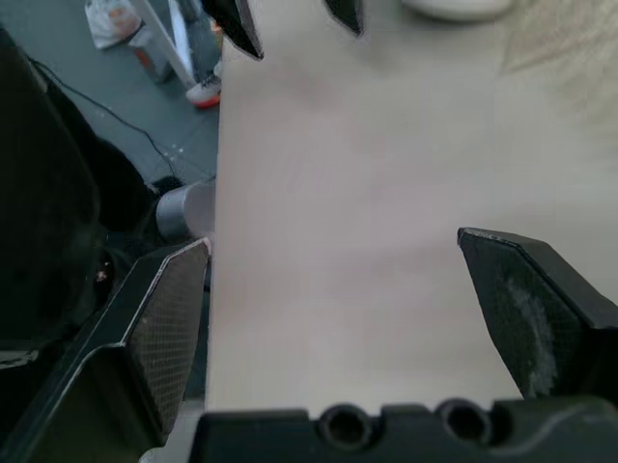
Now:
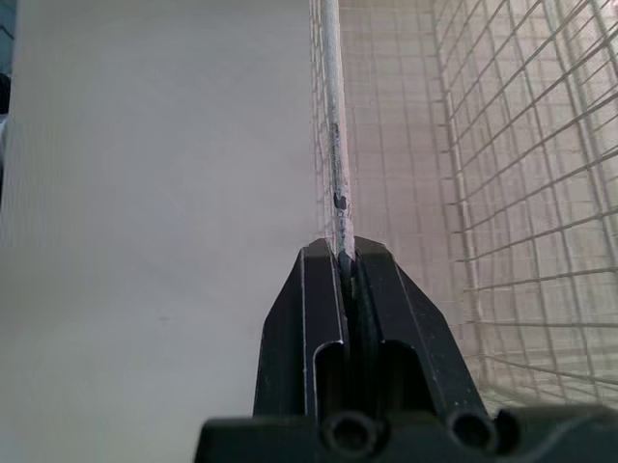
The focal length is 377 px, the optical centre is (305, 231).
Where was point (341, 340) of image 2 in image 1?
on the gripper
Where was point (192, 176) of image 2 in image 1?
[374, 196]
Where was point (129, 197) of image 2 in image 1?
[322, 217]
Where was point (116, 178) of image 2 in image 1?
[309, 204]
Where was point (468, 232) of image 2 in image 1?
out of view
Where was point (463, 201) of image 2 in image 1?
out of view
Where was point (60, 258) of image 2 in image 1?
[267, 271]
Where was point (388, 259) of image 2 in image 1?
on the gripper
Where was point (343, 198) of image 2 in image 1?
moved
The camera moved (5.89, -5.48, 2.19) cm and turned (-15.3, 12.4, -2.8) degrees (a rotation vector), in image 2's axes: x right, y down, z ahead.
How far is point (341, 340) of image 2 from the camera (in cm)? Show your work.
Same point in image 1: it moves with the camera, so can't triangulate
Estimated depth ≈ 6.1 cm
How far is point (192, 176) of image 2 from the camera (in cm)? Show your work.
Same point in image 1: (374, 196)
Lens distortion: small
Corrected for the turn = (374, 196) rotated by (15.3, -12.4, 2.8) degrees = (297, 92)
Shift in x = 297 - 192 = 105 px
Pixels from centre = 297 - 305 = -8 px
Depth = (focal length · move right - pixels from centre · move ahead) / shift = (377 · 5.89 - (-8) · 2.19) / 105 = (2220.53 - (-17.52)) / 105 = 2238.05 / 105 = 21.3 cm
